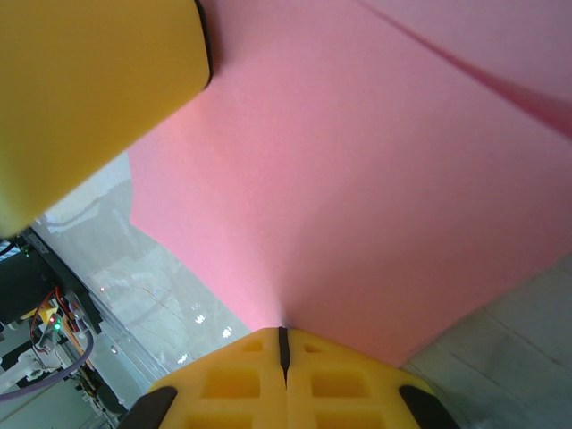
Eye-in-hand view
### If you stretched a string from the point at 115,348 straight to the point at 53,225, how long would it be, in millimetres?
140 mm

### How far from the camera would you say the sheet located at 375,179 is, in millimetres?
52 mm

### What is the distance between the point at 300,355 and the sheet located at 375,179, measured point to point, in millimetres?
43 mm

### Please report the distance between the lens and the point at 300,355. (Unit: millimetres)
74 mm

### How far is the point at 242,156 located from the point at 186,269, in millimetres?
66 mm

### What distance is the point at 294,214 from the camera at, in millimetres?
68 mm

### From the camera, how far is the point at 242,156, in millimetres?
71 mm

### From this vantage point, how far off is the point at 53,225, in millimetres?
282 mm

